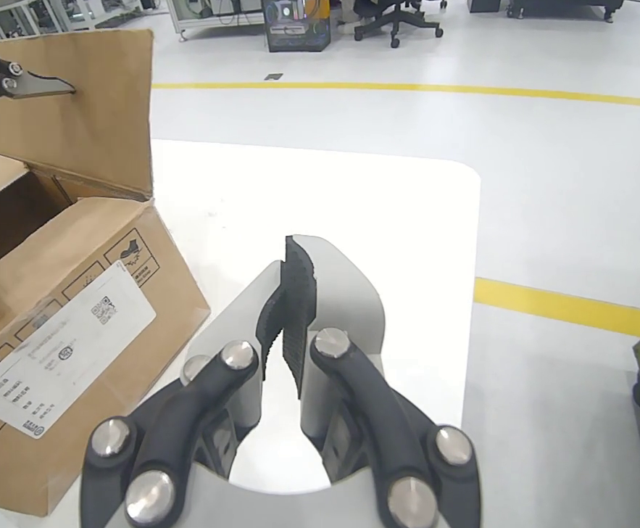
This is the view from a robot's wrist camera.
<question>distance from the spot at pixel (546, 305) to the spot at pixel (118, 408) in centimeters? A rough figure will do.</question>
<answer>113 centimetres</answer>
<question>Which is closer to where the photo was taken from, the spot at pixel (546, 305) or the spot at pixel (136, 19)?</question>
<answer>The spot at pixel (546, 305)</answer>
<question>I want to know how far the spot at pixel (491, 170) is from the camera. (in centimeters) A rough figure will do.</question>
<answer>149 centimetres</answer>
